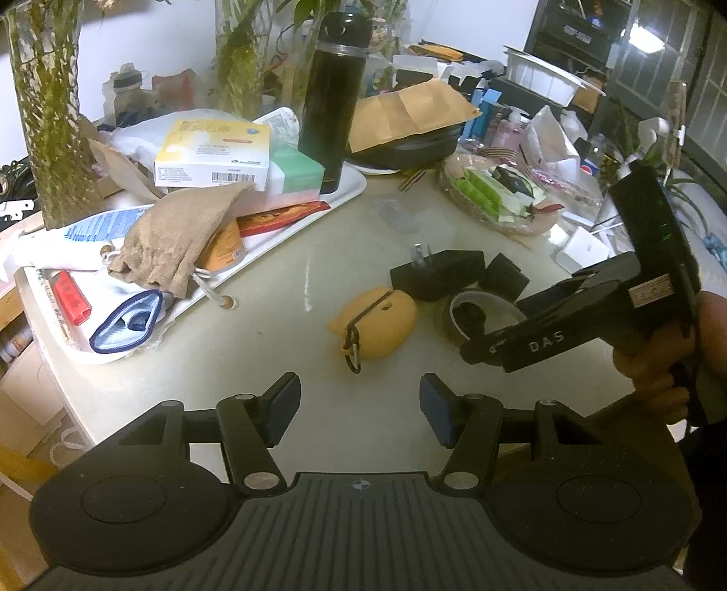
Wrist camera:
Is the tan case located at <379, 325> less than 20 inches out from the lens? Yes
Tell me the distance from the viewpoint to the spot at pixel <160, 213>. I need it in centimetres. 23.4 centimetres
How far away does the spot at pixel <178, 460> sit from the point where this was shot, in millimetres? 61 millimetres
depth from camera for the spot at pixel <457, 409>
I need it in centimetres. 10.3 centimetres
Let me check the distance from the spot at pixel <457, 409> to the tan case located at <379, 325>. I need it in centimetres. 14.6 centimetres
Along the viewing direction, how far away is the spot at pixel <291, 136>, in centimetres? 38.7 centimetres
